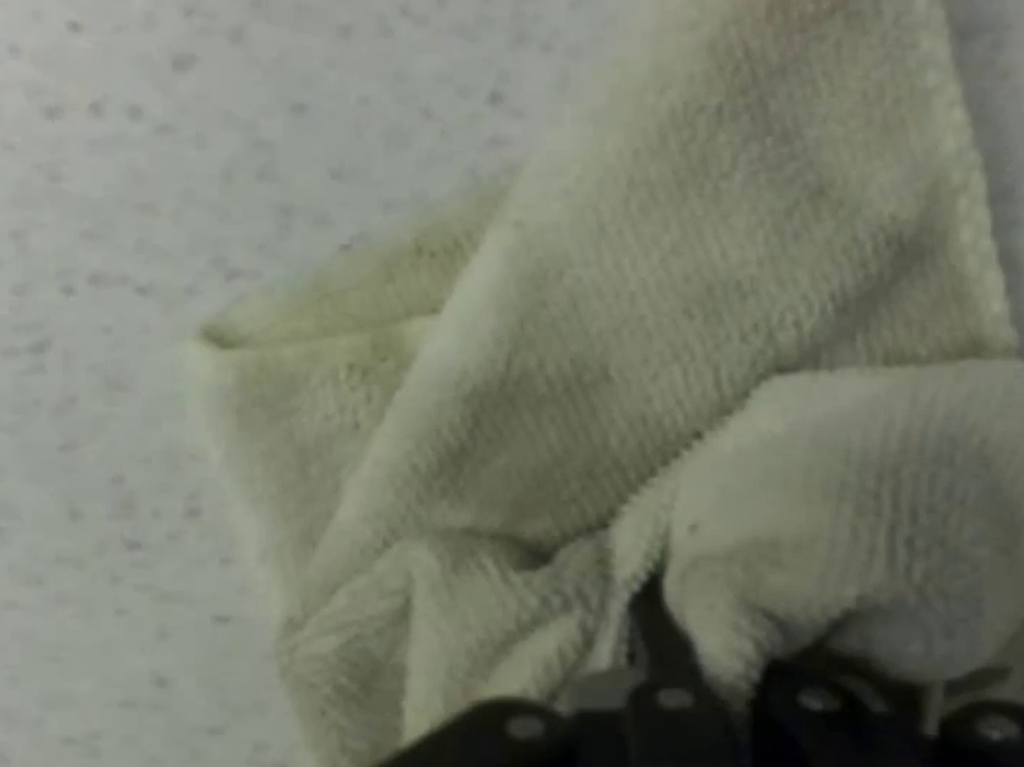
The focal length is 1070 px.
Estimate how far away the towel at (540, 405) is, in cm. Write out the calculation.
Actual size ≈ 12.3 cm
Edges: (232, 492), (1001, 275)
Size in pixels = sqrt((1001 - 232)^2 + (492 - 275)^2) = 799 px
Depth = focal length * actual size / size in pixels = 1070 * 12.3 / 799 = 16.5 cm
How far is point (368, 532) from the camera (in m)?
0.17
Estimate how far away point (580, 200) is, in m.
0.16
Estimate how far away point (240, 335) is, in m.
0.16
